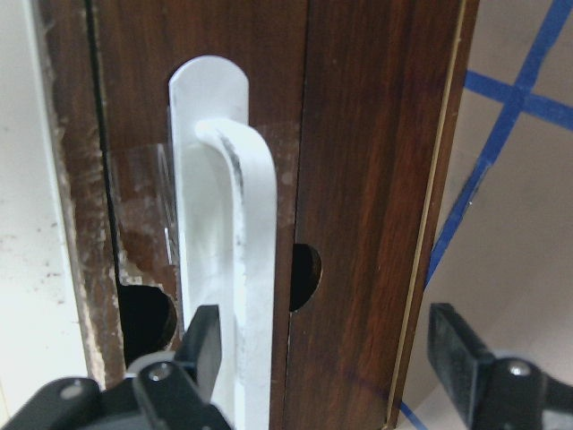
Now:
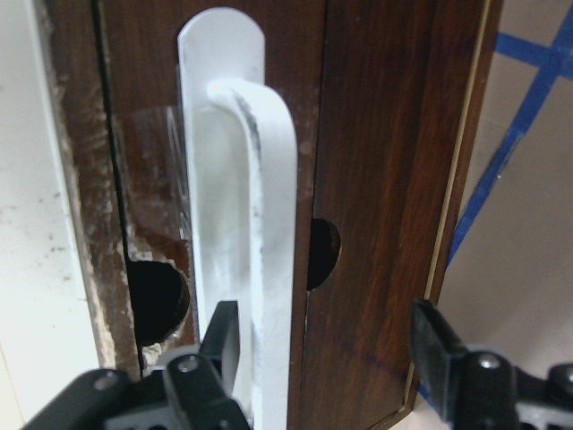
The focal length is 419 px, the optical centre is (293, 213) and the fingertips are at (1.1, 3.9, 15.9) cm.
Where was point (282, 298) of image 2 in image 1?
[263, 320]
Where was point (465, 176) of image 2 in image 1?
[439, 202]
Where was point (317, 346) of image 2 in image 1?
[300, 365]
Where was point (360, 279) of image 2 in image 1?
[341, 300]
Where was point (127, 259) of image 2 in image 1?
[118, 284]
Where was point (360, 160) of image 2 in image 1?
[339, 189]
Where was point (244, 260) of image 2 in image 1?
[228, 284]
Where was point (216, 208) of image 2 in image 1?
[202, 236]
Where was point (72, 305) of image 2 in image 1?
[65, 328]
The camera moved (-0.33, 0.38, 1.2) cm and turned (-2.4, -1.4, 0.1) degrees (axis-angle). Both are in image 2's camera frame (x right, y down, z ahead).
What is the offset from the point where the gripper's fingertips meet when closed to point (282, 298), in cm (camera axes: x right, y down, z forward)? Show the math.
Match in image 1: (263, 320)
Lens distortion: small
With the camera's turn undone = (263, 320) rotated by (2.4, 1.4, -0.1) degrees = (274, 301)
Parallax in x = 274 - 282 = -8 px, too small to triangulate
Estimated depth ≈ 14.1 cm
Right of the camera = (x - centre x) * depth / focal length = (282 - 293) * 14.1 / 419 = -0.4 cm
Down from the camera = (y - centre y) * depth / focal length = (298 - 213) * 14.1 / 419 = 2.9 cm
Offset = (right, down, depth) - fingertips = (-0.4, 2.9, 14.1) - (1.1, 3.9, 15.9) = (-1.5, -1.0, -1.8) cm
Would closing now pinch that exact spot? maybe
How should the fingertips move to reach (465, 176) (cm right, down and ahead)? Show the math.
Match in image 1: (439, 202)
Lens distortion: small
With the camera's turn undone = (439, 202) rotated by (2.4, 1.4, -0.1) degrees = (451, 184)
Parallax in x = 451 - 465 = -14 px
Pixels from centre = 451 - 293 = 158 px
Depth = (focal length * move right - pixels from centre * move ahead) / parallax = (419 * (-0.33) - 158 * 1.2) / (-14) = (-138.27 - 189.6) / (-14) = -327.87 / (-14) = 23.4 cm
Right of the camera = (x - centre x) * depth / focal length = (465 - 293) * 23.4 / 419 = 9.6 cm
Down from the camera = (y - centre y) * depth / focal length = (176 - 213) * 23.4 / 419 = -2.1 cm
Offset = (right, down, depth) - fingertips = (9.6, -2.1, 23.4) - (1.1, 3.9, 15.9) = (8.5, -6.0, 7.5) cm
Would closing now pinch that exact spot? no
